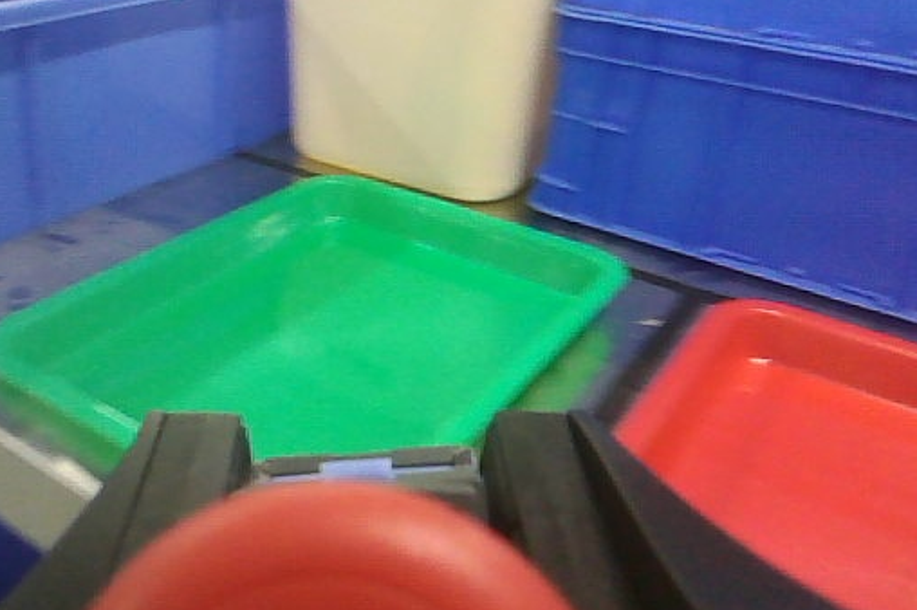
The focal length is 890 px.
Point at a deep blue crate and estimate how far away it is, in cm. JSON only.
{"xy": [778, 161], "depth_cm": 59.2}
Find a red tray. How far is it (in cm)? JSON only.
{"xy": [791, 421], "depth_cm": 48.0}
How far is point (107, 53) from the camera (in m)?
0.65
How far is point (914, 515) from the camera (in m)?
0.42
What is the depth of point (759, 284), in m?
0.62
